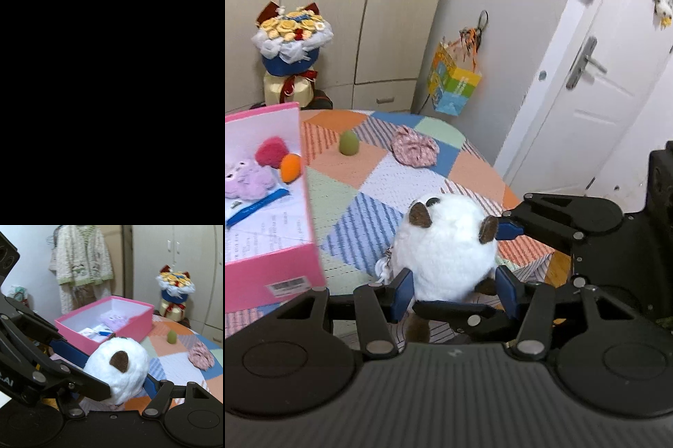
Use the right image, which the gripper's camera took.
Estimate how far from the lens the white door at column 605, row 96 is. The white door at column 605, row 96 sits about 86.3 centimetres away.
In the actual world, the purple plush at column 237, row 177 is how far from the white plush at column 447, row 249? roughly 34.2 centimetres
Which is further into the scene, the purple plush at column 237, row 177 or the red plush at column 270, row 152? The red plush is the more distant one.
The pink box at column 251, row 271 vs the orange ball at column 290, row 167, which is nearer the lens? The pink box is closer.
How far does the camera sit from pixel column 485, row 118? Maybe 88.5 centimetres.
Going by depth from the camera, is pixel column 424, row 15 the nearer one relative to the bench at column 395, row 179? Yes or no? no
